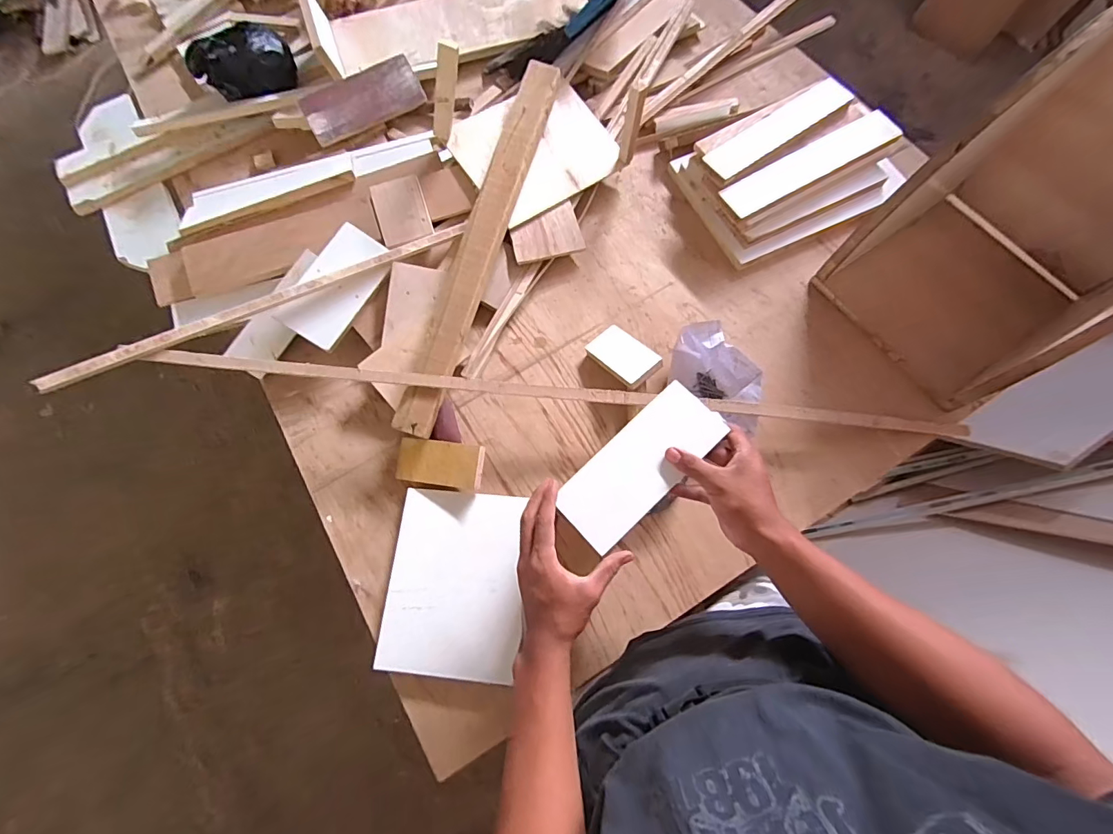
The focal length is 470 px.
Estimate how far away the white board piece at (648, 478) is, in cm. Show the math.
Endpoints: (574, 528), (703, 403)
Real size: about 20.4 cm
Size in pixels = sqrt((703 - 574)^2 + (528 - 403)^2) = 180 px
Distance from the camera = focal length * real size / size in pixels = 470 * 20.4 / 180 = 53.3 cm
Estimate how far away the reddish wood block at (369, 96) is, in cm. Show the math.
Endpoints: (308, 126), (418, 78)
Real size: about 22.6 cm
Size in pixels = sqrt((418 - 308)^2 + (126 - 78)^2) = 120 px
Distance from the camera = focal length * real size / size in pixels = 470 * 22.6 / 120 = 88.5 cm
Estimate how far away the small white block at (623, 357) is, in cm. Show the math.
Endpoints: (598, 334), (650, 377)
Real size: about 10.3 cm
Size in pixels = sqrt((650 - 598)^2 + (377 - 334)^2) = 67 px
Distance from the camera = focal length * real size / size in pixels = 470 * 10.3 / 67 = 72.3 cm
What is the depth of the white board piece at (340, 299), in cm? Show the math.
Endpoints: (371, 237), (299, 336)
Real size: about 19.3 cm
Size in pixels = sqrt((371 - 299)^2 + (336 - 237)^2) = 122 px
Distance from the camera = focal length * real size / size in pixels = 470 * 19.3 / 122 = 74.4 cm
